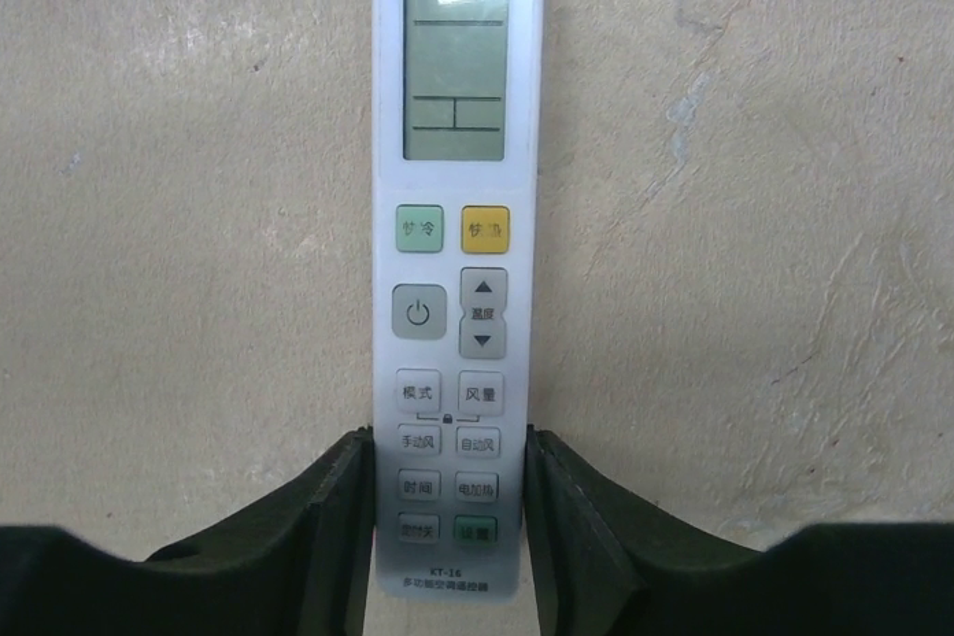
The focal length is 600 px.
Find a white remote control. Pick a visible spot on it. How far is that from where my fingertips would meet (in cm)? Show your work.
Where the fingertips would meet: pixel (451, 442), depth ≈ 14.8 cm
White remote control: pixel (458, 47), depth ≈ 12.0 cm
Ahead = object depth − fingertip depth = 12.0 − 14.8 = -2.8 cm
Right of the fingertips ≈ 0.2 cm
Down from the fingertips ≈ -8.5 cm
Distance = √(ahead² + right² + down²) = √((-2.8)² + 0.2² + (-8.5)²) = 9.0 cm
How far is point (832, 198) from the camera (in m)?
0.140
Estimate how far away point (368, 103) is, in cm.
14.3
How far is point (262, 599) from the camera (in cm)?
6.7
